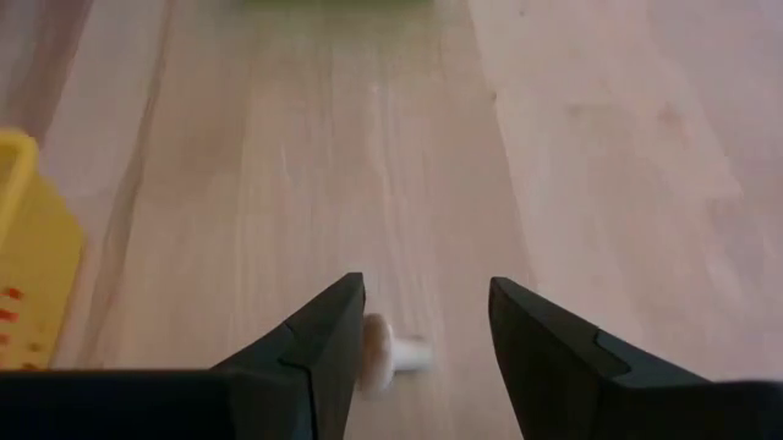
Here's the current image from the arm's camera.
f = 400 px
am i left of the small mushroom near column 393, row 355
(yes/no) No
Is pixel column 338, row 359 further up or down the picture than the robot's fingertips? Down
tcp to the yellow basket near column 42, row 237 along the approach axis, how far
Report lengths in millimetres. 30 millimetres
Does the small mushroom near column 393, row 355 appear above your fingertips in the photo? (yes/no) No
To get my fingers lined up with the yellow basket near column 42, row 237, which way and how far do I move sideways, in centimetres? 13.3 centimetres to the left
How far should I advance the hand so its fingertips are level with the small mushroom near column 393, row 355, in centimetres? 2.5 centimetres
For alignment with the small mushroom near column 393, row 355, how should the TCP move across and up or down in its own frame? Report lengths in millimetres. 10 millimetres to the left; 42 millimetres down
